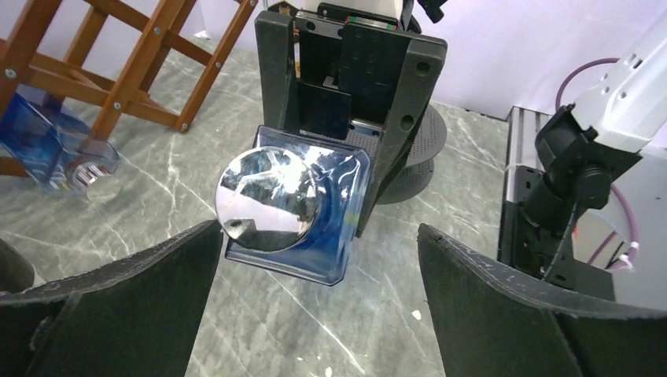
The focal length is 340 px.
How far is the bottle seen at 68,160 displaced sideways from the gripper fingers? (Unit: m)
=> Left by 0.260 m.
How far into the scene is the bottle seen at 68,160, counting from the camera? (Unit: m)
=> 0.335 m.
